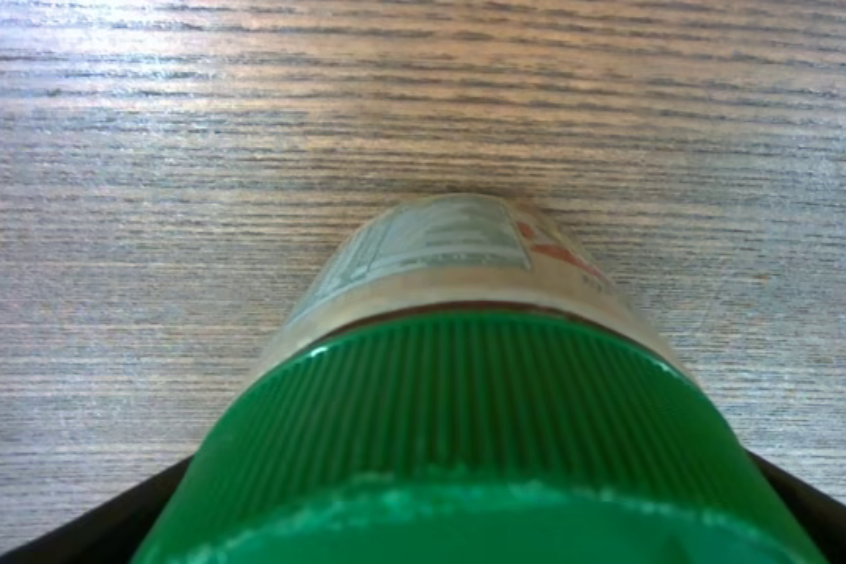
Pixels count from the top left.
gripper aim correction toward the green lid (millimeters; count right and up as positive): [1, 35]
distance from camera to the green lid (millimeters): 52
